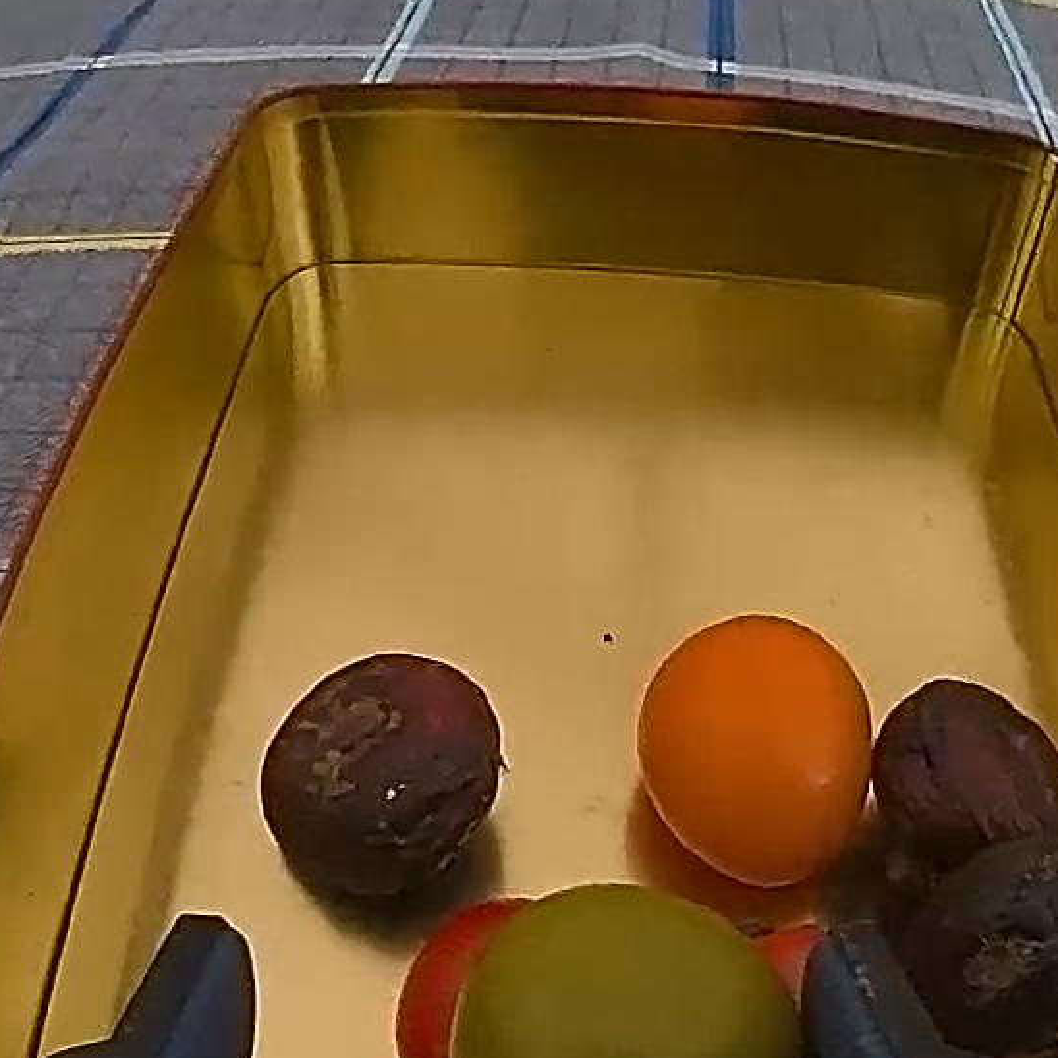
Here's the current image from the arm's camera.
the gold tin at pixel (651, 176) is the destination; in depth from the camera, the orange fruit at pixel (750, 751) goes farther
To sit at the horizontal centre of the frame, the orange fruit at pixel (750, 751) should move left.
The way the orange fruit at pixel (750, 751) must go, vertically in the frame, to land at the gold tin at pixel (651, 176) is up.
